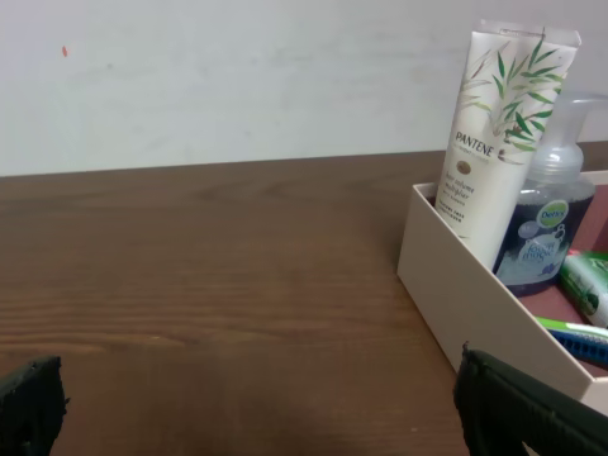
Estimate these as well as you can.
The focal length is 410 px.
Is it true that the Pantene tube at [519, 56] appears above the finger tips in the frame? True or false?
true
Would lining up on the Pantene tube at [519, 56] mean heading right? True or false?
true
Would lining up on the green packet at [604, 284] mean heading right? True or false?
true
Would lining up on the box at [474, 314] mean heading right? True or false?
true
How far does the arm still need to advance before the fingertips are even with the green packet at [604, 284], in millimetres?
188 millimetres
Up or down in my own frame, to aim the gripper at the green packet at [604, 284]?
down
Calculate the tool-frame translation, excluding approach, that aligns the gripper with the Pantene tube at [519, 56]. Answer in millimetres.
right: 153 millimetres / up: 58 millimetres
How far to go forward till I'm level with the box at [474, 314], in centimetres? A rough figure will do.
13 centimetres
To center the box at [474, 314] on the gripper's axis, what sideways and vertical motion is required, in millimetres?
right: 138 millimetres / down: 86 millimetres
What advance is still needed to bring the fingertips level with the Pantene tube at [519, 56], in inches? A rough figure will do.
7 inches
